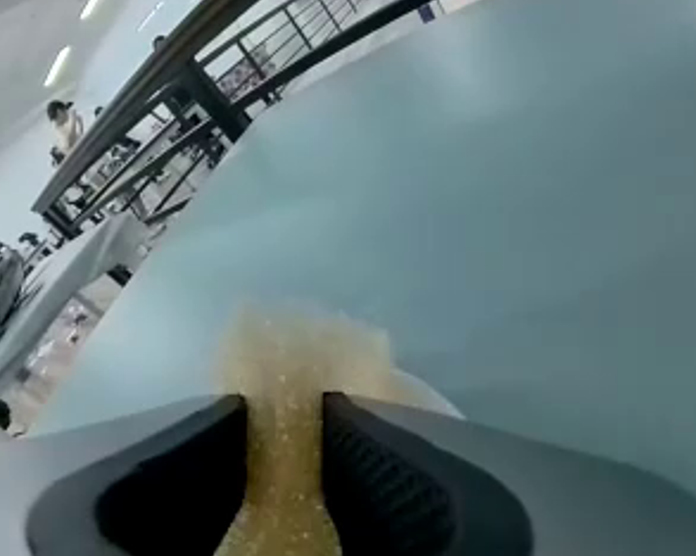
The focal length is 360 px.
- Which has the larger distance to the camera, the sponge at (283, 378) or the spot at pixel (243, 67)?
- The spot at pixel (243, 67)
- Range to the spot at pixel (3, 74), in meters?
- Roughly 2.67 m
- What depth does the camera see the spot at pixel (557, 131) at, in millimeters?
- Roughly 198 mm
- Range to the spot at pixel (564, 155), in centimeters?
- Roughly 18 cm
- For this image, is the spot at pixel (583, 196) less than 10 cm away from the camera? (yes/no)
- No
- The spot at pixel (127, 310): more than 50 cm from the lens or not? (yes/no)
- No
